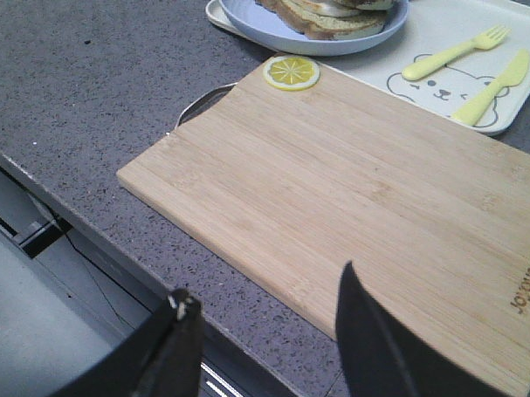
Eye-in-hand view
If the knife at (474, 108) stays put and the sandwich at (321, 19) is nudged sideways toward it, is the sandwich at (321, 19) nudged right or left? Right.
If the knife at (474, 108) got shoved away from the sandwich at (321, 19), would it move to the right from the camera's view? Yes.
